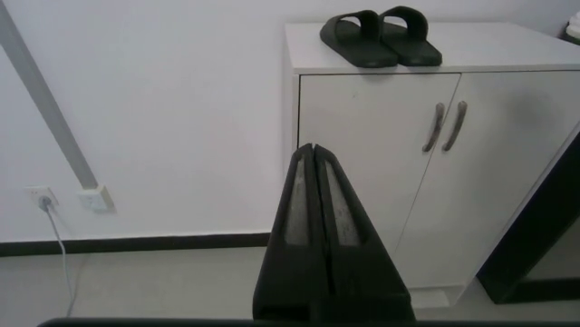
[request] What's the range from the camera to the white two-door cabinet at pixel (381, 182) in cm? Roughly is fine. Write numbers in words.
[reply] fifty-one centimetres
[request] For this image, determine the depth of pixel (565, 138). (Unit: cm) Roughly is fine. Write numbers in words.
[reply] forty-nine centimetres
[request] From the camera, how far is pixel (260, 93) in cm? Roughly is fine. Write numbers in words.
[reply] sixty-six centimetres
